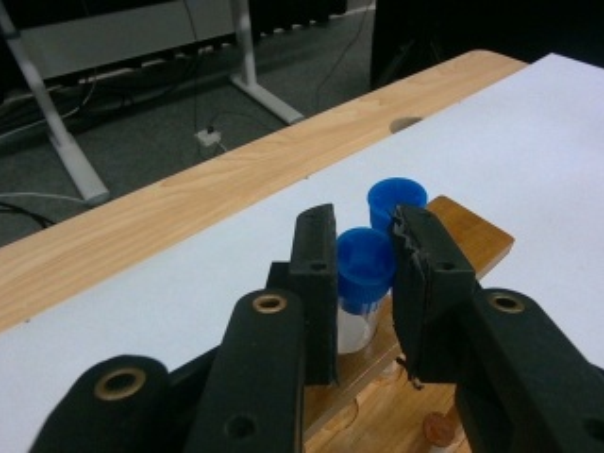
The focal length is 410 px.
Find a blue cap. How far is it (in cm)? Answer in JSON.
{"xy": [365, 251], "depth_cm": 9.6}
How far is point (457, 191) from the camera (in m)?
0.31
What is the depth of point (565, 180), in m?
0.32
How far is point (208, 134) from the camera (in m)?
1.48
